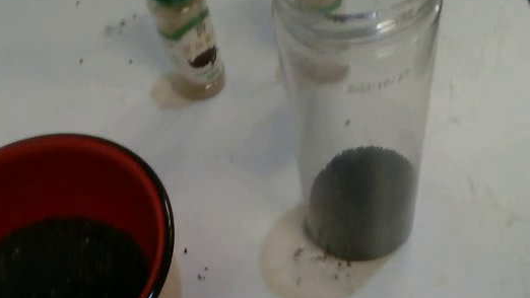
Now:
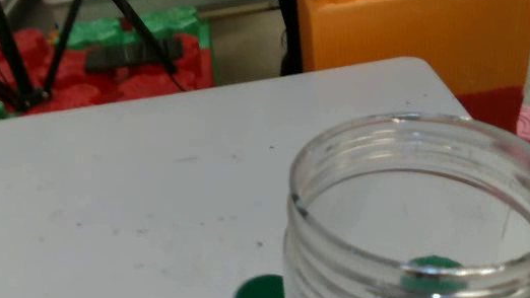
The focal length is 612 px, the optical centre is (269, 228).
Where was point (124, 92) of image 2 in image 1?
out of view
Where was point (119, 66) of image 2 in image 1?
out of view
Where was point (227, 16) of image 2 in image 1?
out of view
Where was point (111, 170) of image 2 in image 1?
out of view
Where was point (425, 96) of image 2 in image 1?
out of view
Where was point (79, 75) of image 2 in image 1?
out of view
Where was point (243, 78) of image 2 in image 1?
out of view
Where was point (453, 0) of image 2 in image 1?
out of view
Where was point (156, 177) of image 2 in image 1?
out of view
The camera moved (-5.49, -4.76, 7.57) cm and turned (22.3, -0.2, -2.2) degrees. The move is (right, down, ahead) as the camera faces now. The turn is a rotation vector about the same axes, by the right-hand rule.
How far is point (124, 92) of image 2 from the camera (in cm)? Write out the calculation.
Same point in image 1: out of view, so can't triangulate
Depth ~ 91.4 cm
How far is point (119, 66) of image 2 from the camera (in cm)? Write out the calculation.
Same point in image 1: out of view, so can't triangulate
Depth ~ 96.6 cm
